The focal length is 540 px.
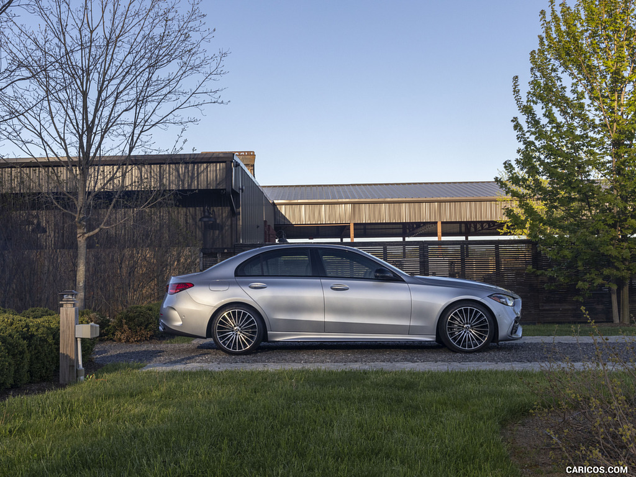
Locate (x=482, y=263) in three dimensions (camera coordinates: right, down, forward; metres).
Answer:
(4.00, 0.61, 13.18)

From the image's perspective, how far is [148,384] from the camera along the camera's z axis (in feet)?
17.3

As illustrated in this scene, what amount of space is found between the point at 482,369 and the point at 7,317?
5.35 metres

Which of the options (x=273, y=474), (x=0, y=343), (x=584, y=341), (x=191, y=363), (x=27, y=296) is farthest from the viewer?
(x=27, y=296)

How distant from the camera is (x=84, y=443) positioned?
3453mm

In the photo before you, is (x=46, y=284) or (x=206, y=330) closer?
(x=206, y=330)

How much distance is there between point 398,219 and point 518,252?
1725 cm

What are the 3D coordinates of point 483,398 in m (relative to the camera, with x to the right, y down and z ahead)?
(1.37, 1.32, 4.48)

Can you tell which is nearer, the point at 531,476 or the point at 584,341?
the point at 531,476

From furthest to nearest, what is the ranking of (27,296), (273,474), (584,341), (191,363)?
(27,296)
(584,341)
(191,363)
(273,474)

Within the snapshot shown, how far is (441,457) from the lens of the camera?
318 cm

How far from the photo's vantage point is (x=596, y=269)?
43.1 ft

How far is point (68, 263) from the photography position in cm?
1334

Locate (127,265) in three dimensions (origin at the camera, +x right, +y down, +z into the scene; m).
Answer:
(-4.80, 0.68, 13.65)

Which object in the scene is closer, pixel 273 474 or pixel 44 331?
pixel 273 474

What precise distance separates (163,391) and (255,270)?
336 cm

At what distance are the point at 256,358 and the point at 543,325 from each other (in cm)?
768

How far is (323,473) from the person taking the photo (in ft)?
9.77

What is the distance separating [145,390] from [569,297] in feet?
37.3

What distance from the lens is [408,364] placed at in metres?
6.63

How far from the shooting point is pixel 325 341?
786 centimetres

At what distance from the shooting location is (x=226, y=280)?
796 centimetres

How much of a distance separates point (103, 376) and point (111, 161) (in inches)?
373
